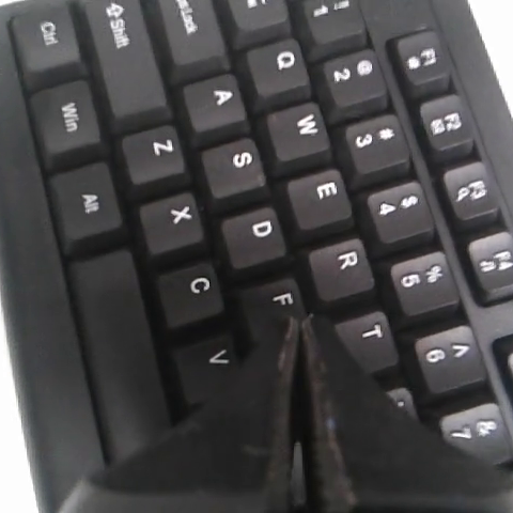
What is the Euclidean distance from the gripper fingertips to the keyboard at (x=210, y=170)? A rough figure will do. Roughly 6 centimetres
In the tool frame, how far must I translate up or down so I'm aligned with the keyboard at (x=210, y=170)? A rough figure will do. 4 centimetres up
